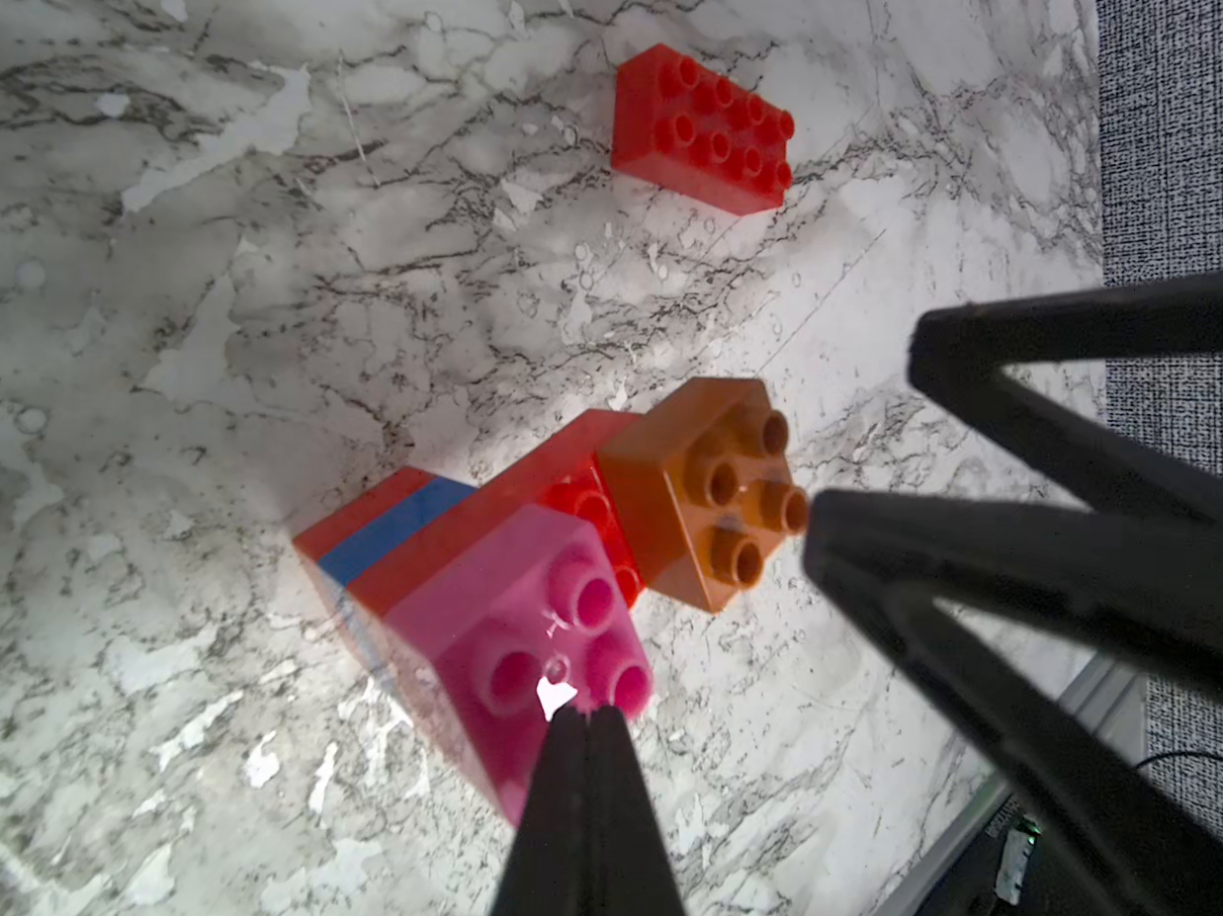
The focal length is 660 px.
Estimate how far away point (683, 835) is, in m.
0.221
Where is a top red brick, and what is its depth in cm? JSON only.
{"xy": [701, 137], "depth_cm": 19.5}
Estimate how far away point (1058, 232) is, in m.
0.424
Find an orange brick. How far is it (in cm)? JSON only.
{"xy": [694, 470], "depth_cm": 11.6}
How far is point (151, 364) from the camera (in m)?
0.129
